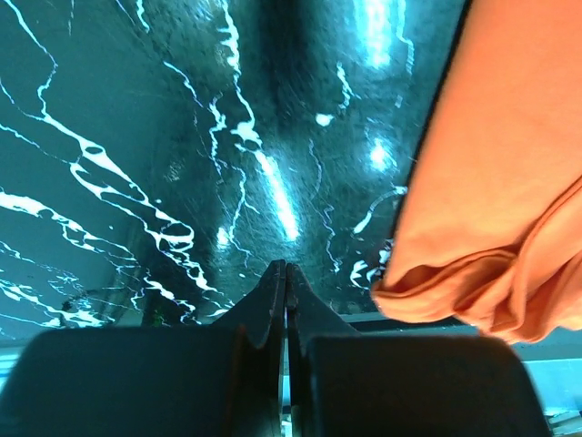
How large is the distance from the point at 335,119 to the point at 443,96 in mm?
40

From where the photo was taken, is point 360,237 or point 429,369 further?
point 360,237

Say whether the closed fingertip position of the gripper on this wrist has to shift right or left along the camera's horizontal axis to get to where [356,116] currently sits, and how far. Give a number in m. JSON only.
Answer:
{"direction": "right", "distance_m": 0.026}

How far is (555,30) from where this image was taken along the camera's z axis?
0.358 ft

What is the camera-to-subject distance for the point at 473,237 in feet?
0.627

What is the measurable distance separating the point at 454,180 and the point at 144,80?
135mm

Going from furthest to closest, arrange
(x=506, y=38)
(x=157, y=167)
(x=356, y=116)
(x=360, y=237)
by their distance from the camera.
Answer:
(x=360, y=237) → (x=157, y=167) → (x=356, y=116) → (x=506, y=38)

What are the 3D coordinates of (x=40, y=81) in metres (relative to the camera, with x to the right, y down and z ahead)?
(-0.089, -0.050, 0.124)

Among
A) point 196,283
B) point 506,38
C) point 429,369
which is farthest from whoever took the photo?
point 196,283

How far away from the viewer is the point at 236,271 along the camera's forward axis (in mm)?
234

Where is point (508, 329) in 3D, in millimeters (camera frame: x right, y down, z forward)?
(143, 71, 231)

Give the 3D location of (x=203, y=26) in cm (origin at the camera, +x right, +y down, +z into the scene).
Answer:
(-2.8, -6.1, 11.0)

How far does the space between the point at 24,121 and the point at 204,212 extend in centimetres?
8.3

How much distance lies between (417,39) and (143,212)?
0.147m

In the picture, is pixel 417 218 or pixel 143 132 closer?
pixel 143 132

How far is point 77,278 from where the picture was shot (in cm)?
23.9

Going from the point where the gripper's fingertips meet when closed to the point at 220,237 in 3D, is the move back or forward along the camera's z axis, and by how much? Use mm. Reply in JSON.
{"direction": "forward", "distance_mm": 52}

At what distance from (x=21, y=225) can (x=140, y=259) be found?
6.5 cm

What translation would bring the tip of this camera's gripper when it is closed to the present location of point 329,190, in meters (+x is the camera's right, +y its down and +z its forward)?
(0.020, -0.034, 0.021)

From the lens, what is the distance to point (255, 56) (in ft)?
0.385

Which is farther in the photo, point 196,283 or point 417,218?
point 196,283

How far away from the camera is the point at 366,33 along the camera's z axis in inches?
4.38

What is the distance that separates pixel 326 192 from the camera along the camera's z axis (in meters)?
0.172

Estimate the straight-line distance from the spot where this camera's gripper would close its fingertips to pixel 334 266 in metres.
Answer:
0.084

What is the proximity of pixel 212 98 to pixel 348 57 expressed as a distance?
0.051 metres

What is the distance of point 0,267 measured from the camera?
8.95 inches

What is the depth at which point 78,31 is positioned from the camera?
0.362 feet
